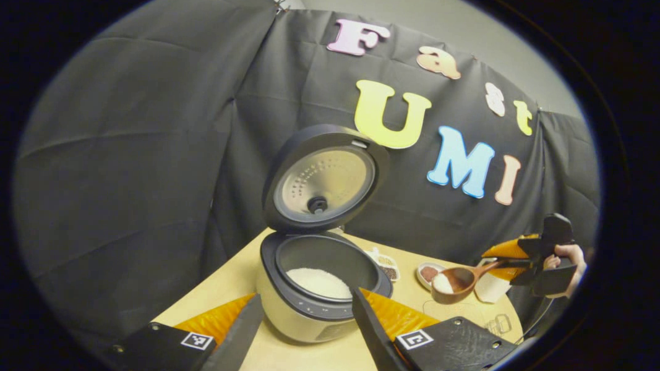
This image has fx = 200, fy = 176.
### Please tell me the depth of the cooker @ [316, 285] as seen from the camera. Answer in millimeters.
422mm

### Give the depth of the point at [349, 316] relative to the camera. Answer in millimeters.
249mm

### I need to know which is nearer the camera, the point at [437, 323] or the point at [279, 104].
the point at [437, 323]

